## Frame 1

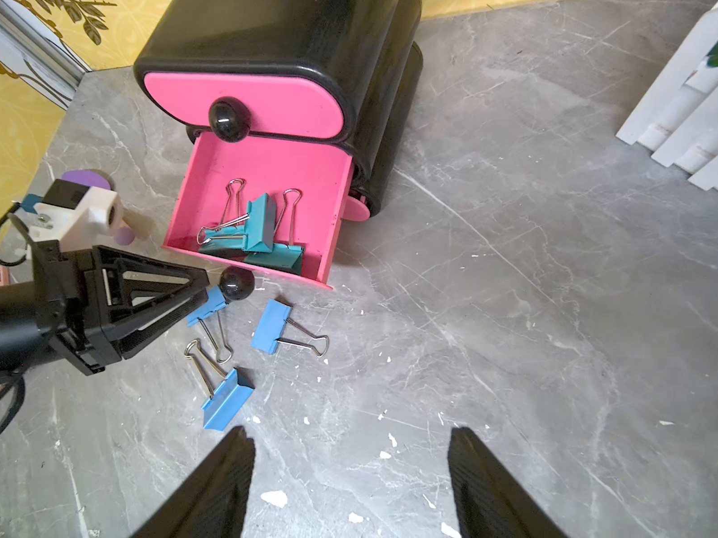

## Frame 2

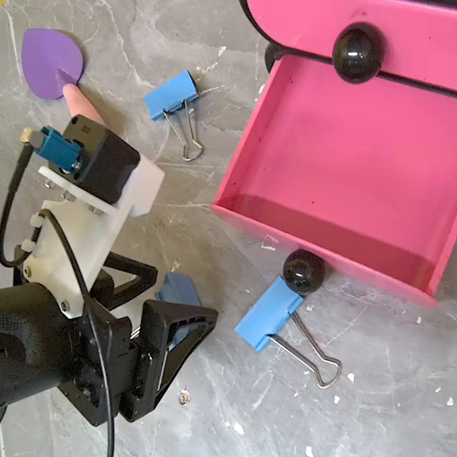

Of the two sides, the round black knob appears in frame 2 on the right.
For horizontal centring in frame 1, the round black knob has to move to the right.
